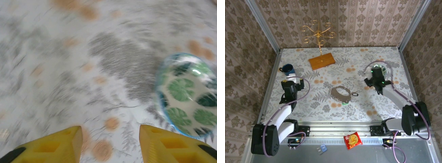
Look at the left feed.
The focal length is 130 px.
Find the left/right offset of the leaf-patterned dish near (184, 98) relative to the tips of the gripper. (in mm)
132mm to the right
Would the gripper still be short of the leaf-patterned dish near (184, 98) after advancing 300mm in the direction it points? Write 1 for yes and 0 for no.
0
